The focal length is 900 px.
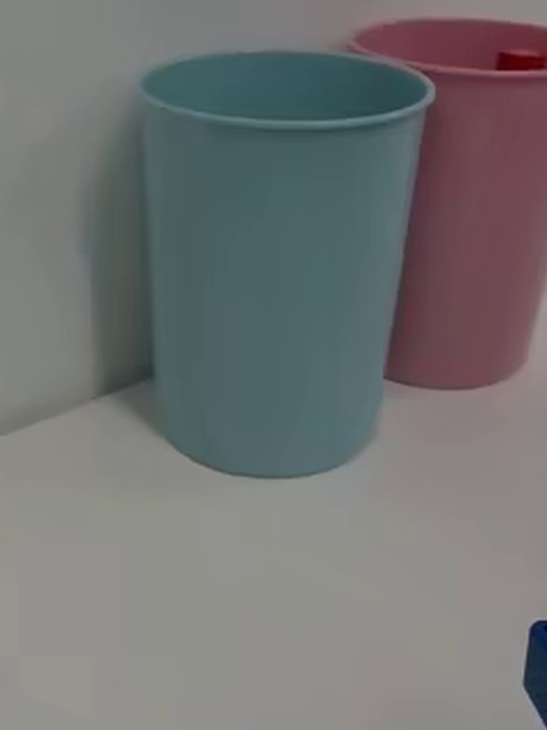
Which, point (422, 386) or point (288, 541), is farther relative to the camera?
point (422, 386)

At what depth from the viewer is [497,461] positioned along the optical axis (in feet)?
1.91

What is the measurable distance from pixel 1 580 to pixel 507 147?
0.39 m

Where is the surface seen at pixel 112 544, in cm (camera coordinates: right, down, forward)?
(-9.1, 10.2, 49.9)

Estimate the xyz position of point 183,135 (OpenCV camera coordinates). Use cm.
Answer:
(-4.6, -11.6, 45.8)

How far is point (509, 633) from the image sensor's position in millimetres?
453

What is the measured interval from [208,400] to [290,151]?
0.16 m

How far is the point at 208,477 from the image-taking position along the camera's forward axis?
55.6cm

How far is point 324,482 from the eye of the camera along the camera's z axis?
557 mm

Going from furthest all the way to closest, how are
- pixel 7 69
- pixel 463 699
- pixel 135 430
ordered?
pixel 135 430, pixel 7 69, pixel 463 699

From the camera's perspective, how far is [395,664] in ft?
1.42

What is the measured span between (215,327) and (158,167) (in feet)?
0.31

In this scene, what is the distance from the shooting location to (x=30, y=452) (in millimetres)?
566

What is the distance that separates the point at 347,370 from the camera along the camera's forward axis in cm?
52.9

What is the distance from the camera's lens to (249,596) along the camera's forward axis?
47.0 cm

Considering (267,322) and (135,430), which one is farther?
(135,430)

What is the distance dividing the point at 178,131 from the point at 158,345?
149 mm

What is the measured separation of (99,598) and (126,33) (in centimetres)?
32.6

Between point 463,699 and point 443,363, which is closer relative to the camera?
point 463,699

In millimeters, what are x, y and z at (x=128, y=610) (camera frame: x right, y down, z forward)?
(-75, 128, 456)

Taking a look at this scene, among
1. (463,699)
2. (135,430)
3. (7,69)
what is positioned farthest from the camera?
(135,430)

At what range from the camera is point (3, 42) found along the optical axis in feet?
1.58

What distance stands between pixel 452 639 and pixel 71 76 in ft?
1.22
